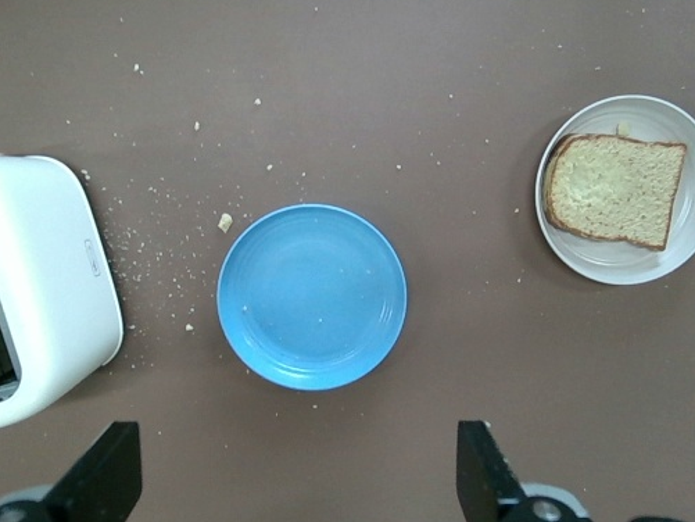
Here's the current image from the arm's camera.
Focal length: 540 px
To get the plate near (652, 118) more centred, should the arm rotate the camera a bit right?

Yes

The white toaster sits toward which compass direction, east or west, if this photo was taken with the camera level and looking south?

East

